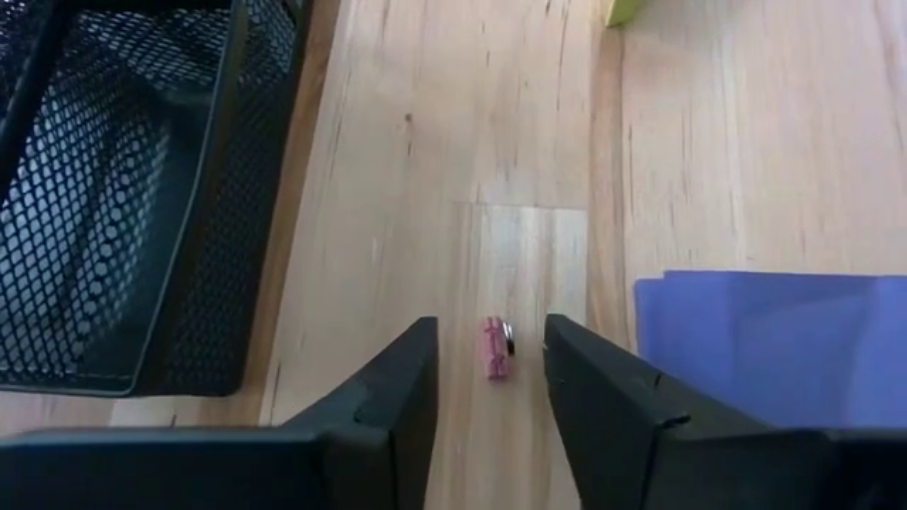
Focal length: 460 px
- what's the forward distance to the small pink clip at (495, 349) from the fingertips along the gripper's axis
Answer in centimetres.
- Approx. 1.3 cm.
